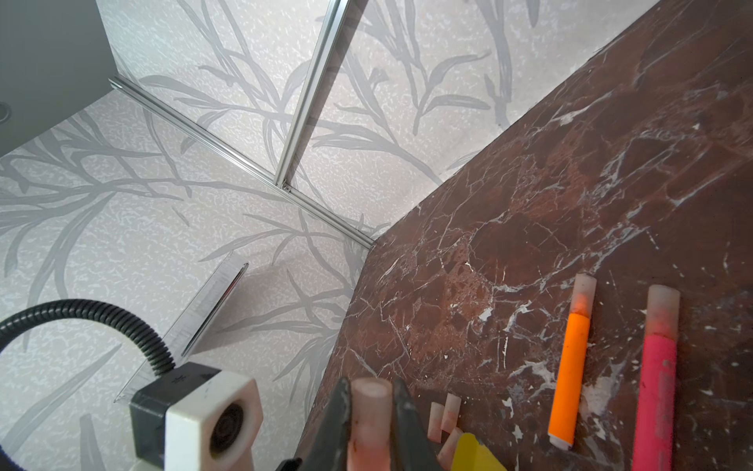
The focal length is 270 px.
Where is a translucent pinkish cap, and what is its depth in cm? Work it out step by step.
Location: (662, 309)
Edge pixels: (661, 335), (664, 285)
Apparent span = √((664 − 661)² + (335 − 285)²) = 50 px
Real span ≈ 3.4 cm
Distance from the camera = focal length × real span / apparent span = 270 × 3.4 / 50 = 18.4 cm
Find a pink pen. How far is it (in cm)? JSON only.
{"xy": [652, 447], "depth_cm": 15.7}
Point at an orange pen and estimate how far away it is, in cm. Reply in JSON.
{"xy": [563, 417], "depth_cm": 20.3}
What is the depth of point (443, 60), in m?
0.516
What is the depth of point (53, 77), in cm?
66.5
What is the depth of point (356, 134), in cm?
70.4
